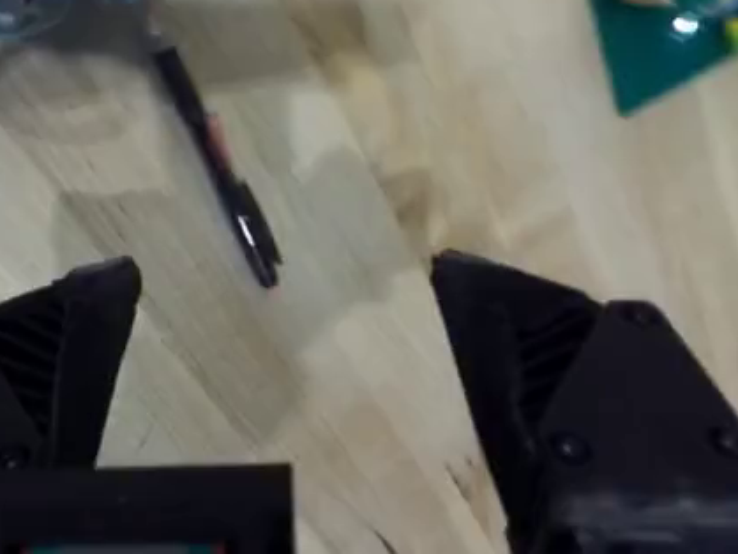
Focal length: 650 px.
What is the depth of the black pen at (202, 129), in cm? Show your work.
Real span: about 13.8 cm
Edge pixels: (151, 23), (277, 284)
Span in the image = sqrt((277 - 151)^2 + (284 - 23)^2) = 290 px
Distance from the camera = focal length * real span / span in the image = 650 * 13.8 / 290 = 30.9 cm
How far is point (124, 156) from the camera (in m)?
0.300
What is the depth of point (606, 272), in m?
0.383
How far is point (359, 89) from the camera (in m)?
0.315
